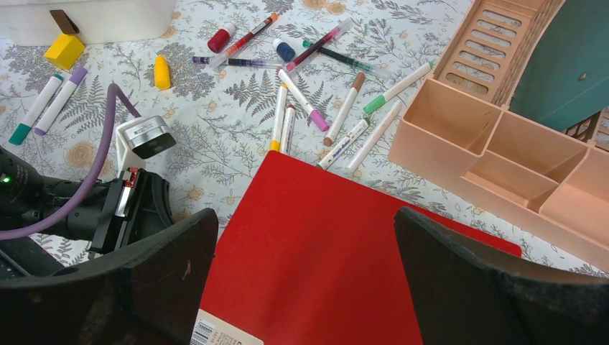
### If this image were shown on a transparent display and viewed from its front, is the red folder to the left or right of the yellow bottle @ (x=161, y=67)?
Options: left | right
right

### To put a marker next to the yellow bottle @ (x=161, y=67) on the side nearest the red folder, should it go on the left or right of the yellow bottle @ (x=161, y=67) in the photo?
Options: left | right
right

### Which wording, closer to or farther from, turns 'the yellow bottle @ (x=161, y=67) is ___ the lens than the red folder' into a correct statement?
Options: closer to | farther from
farther from

### If the only one of the red folder and the yellow bottle @ (x=161, y=67) left unmoved is the one nearest the lens, is the red folder left unmoved?
Options: yes | no
yes

### If the picture loses rows of pixels from its bottom, does the yellow bottle @ (x=161, y=67) outlast the red folder?
Options: no | yes
yes

